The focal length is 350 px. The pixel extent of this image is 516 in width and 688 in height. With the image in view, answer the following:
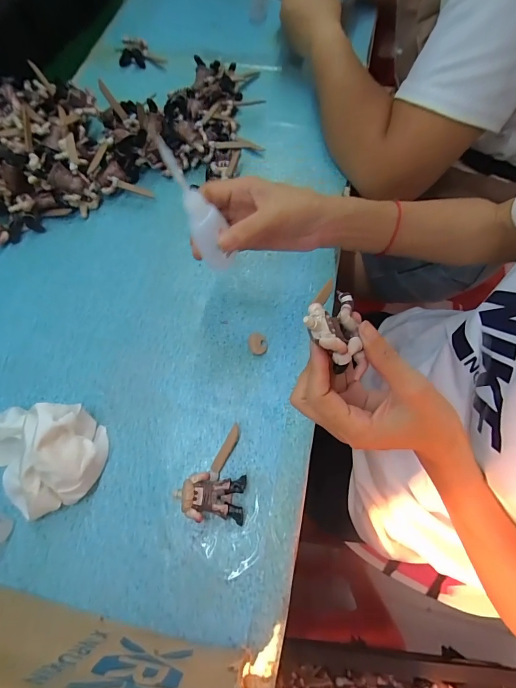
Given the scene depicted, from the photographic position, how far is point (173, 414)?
1.075 ft

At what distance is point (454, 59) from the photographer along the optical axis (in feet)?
1.07

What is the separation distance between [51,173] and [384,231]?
0.36 m

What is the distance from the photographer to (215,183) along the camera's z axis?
0.940ft

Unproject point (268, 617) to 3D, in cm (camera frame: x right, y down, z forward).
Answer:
(0.8, 21.0, 26.7)

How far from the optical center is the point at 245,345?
14.03 inches

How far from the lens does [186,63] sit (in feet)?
1.73

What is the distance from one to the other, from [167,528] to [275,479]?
0.10 meters

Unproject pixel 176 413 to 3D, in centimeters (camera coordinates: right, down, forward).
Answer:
(-7.7, 6.6, 32.8)

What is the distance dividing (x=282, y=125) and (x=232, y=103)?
2.85 inches

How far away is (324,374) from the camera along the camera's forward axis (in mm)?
228

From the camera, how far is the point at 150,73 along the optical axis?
53.6 centimetres

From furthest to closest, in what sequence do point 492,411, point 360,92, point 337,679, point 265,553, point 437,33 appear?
point 337,679 → point 360,92 → point 437,33 → point 265,553 → point 492,411

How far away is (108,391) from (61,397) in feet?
0.15

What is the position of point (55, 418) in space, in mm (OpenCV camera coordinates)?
(-157, 58, 270)

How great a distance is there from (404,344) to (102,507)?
1.259ft

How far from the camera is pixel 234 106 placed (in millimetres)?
472

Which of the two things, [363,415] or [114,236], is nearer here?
[363,415]

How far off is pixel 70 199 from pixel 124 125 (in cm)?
11.7

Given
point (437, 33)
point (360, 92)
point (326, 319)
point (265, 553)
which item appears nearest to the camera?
point (326, 319)

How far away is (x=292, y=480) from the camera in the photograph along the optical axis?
30.6 centimetres

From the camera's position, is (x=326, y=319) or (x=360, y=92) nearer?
(x=326, y=319)

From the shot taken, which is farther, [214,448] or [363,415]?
[214,448]
